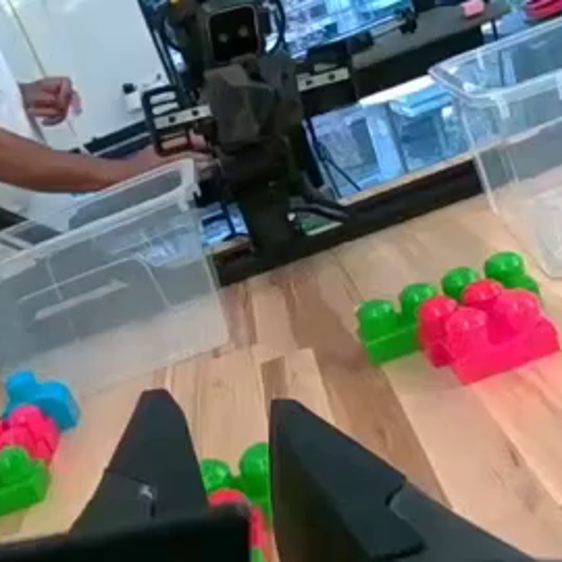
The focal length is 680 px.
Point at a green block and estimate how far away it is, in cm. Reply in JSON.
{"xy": [5, 486], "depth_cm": 47.8}
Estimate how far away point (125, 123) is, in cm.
329.6
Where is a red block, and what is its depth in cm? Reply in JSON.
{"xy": [486, 336], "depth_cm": 41.3}
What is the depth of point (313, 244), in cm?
75.8
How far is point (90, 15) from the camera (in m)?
3.127
